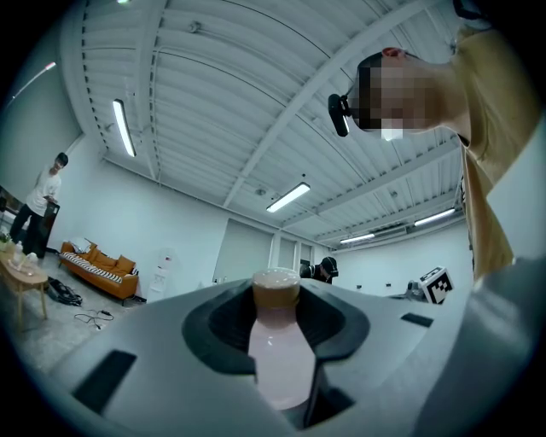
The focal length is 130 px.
[request] Who's farther from the camera here, the point at (251, 174) or the point at (304, 244)?
[reply] the point at (304, 244)
[request] The point at (285, 246) is it farther from camera than the point at (238, 170)? Answer yes or no.
[reply] yes
[request] Depth-wise, the point at (321, 207) or the point at (269, 120): which comes first?
[reply] the point at (269, 120)
[request] What distance is the point at (218, 190) from the camera at? No need to be exact.
[reply] 9 ft
[request] Checking: how far is the point at (251, 174) from the point at (321, 207)? No need to be exact.
[reply] 6 ft
